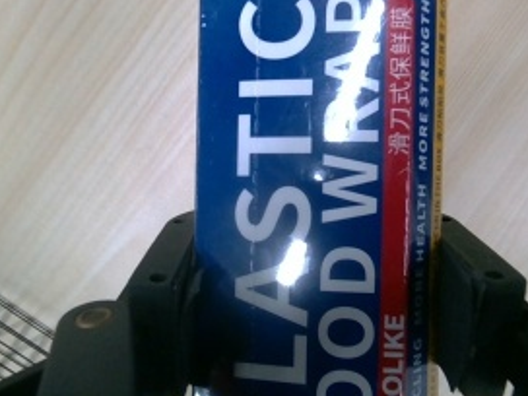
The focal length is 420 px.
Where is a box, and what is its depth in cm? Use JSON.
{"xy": [323, 51], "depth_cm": 7.8}
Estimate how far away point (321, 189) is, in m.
0.078
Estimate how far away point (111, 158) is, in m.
0.234
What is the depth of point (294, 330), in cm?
7.8
